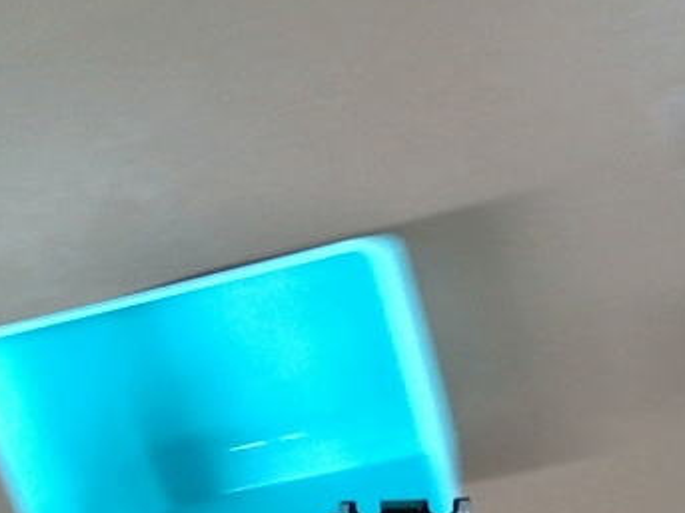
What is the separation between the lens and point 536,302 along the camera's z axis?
0.962 ft

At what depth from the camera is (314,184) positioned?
11.91 inches

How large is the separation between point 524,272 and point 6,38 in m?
0.216

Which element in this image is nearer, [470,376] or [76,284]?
[470,376]

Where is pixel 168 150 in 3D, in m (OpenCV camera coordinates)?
(-0.066, -0.040, 0.312)

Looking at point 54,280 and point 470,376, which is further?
point 54,280

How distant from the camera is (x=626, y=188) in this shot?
0.916ft

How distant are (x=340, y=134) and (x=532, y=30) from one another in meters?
0.080

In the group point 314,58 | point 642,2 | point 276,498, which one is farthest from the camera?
point 276,498

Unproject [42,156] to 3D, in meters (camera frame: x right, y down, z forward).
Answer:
(-0.116, -0.038, 0.322)

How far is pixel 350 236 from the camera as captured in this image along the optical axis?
0.303 meters

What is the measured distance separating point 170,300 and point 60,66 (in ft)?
0.320

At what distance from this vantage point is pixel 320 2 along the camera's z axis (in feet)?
0.953

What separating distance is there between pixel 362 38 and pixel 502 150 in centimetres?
6.5

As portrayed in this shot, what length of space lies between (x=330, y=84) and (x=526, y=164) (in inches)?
3.09

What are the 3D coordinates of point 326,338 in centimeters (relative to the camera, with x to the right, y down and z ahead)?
(-0.6, 3.3, 31.1)

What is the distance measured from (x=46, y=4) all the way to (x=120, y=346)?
0.133 meters

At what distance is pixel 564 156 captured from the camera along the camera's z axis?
0.282 m

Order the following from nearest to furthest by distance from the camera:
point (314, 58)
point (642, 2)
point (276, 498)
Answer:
point (642, 2)
point (314, 58)
point (276, 498)

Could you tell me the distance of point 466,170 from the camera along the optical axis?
0.290 meters

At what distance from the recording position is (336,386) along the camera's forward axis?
314mm

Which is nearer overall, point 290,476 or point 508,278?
point 508,278

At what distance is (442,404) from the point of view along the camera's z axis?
30.4 centimetres
